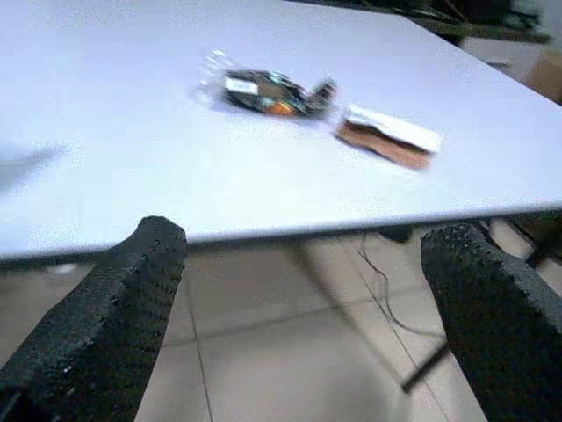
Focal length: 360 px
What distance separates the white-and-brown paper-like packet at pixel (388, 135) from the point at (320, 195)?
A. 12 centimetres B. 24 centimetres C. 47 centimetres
A
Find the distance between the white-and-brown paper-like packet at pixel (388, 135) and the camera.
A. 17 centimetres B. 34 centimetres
B
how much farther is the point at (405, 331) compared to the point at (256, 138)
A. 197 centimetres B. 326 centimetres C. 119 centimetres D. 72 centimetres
D
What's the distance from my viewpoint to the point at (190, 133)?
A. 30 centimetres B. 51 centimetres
A
